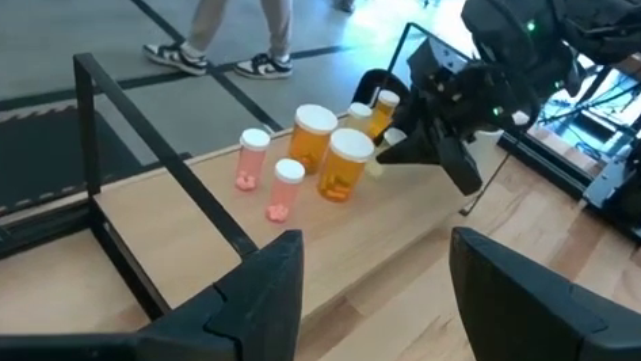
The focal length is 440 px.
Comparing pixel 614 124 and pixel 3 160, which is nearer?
pixel 3 160

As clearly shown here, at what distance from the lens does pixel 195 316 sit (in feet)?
0.211

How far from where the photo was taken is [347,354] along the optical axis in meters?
0.392

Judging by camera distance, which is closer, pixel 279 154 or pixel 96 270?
pixel 96 270

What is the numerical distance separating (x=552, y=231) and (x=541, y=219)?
0.024 meters

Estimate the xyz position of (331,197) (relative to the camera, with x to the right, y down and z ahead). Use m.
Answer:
(0.012, 0.018, 0.463)

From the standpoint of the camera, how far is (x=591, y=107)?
2.447 meters

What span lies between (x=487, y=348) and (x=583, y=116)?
2.899 meters

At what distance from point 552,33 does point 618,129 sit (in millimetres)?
2417

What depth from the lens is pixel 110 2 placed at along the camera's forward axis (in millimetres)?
2498

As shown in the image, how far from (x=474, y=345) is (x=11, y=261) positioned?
0.401m

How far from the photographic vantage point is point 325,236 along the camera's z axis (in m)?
0.428

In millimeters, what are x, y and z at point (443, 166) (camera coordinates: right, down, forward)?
(111, -13, 393)

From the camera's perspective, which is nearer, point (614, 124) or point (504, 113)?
point (504, 113)

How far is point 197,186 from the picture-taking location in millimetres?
241

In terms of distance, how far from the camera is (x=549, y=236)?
607mm

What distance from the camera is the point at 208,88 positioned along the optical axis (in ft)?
6.971
